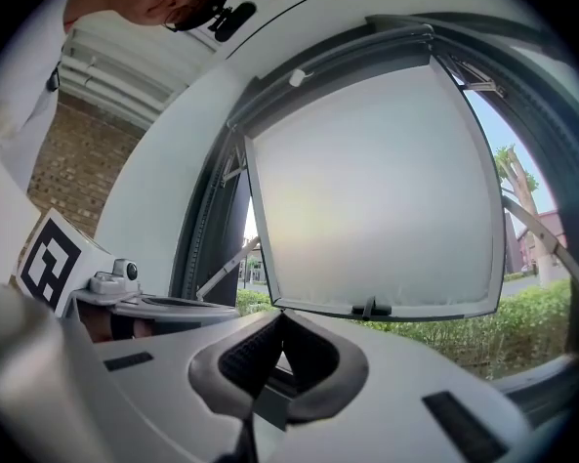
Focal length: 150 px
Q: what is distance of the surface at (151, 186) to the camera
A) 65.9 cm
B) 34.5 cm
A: B
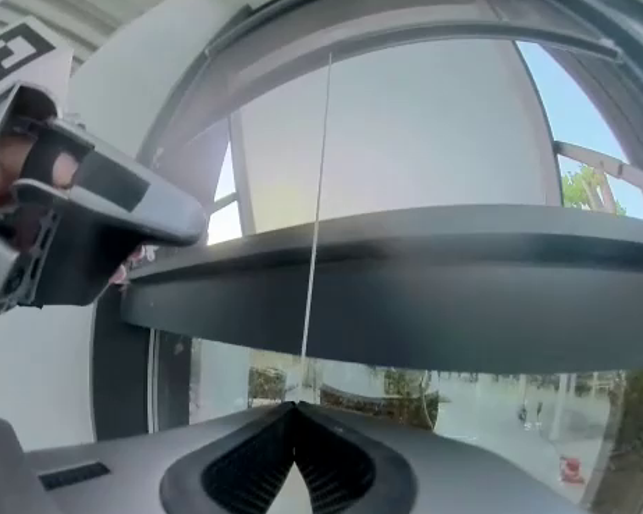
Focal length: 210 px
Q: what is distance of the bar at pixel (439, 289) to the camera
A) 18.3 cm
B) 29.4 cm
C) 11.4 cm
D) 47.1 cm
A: C
